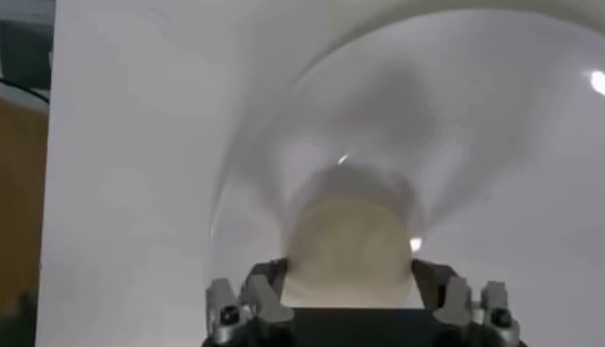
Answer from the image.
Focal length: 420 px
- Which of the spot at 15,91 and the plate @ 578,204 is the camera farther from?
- As for the spot at 15,91 and the plate @ 578,204, the farther away is the spot at 15,91.
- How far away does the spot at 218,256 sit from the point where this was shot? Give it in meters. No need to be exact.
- Measured from the camera, the spot at 218,256 is 0.24 m away.
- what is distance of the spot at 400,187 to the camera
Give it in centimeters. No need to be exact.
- From the viewpoint of this photo, the spot at 400,187 is 25 cm away.
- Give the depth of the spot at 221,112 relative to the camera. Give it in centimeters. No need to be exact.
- The camera sees the spot at 221,112 at a depth of 26 cm.
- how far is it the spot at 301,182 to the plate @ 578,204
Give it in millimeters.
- The plate @ 578,204 lies at a distance from the spot at 301,182 of about 168 mm.
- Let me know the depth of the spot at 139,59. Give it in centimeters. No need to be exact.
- The z-distance from the camera to the spot at 139,59 is 27 cm.
